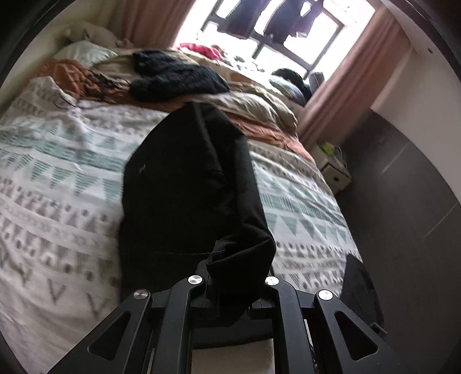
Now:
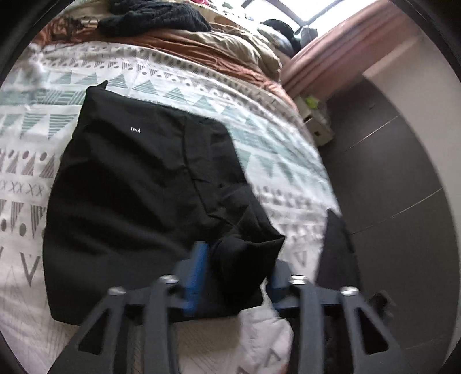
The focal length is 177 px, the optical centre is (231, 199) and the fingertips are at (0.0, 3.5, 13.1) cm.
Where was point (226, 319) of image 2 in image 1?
[258, 343]
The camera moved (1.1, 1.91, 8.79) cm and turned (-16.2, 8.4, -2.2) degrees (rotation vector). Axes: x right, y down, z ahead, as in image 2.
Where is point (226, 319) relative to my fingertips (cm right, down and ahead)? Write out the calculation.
In image 1: (258, 343)
Lens distortion: too large to triangulate
Depth ≈ 21.3 cm
Right of the camera ≈ -0.7 cm
Down from the camera ≈ 17.2 cm
Offset = (right, down, depth) - fingertips = (-0.7, 17.2, 21.3) - (0.0, 3.5, 13.1) = (-0.7, 13.7, 8.2) cm
Is that point where the fingertips would close? no
